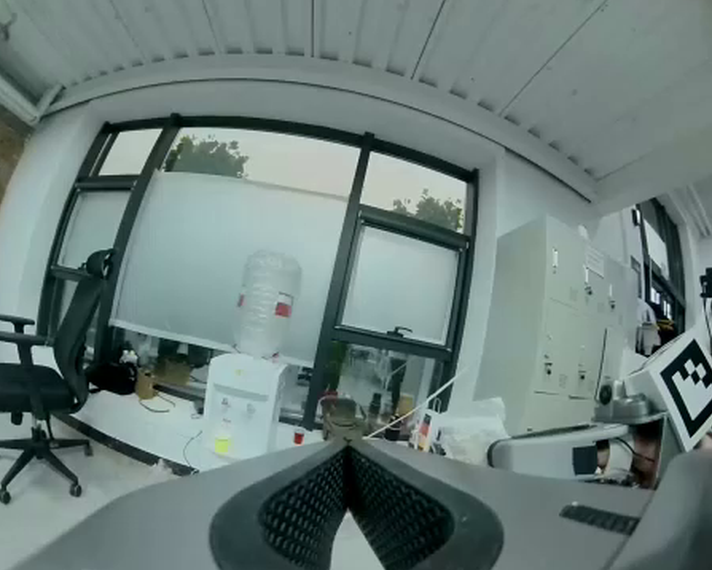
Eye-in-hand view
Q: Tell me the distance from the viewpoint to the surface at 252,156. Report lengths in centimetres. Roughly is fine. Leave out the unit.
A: 179
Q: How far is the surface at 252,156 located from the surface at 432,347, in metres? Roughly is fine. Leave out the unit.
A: 2.03
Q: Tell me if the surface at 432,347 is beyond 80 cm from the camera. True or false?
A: true
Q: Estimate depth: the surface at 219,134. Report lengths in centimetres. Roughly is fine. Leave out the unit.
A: 181
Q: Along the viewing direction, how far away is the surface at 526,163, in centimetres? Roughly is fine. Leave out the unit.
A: 173
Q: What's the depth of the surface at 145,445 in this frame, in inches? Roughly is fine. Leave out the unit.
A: 37
